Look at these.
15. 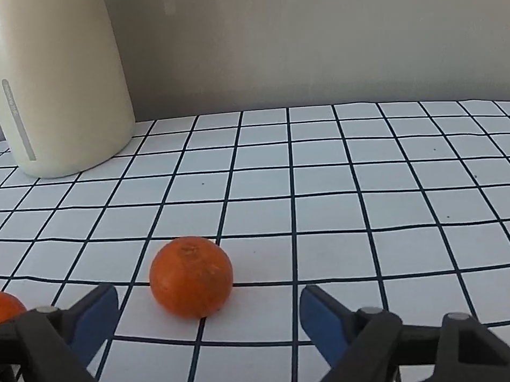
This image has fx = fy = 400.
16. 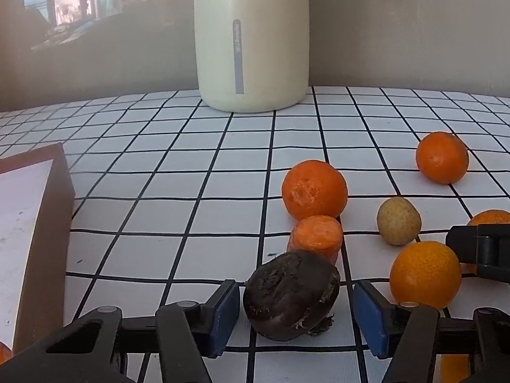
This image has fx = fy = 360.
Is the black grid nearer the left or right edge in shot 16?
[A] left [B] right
A
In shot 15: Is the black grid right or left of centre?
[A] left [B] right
B
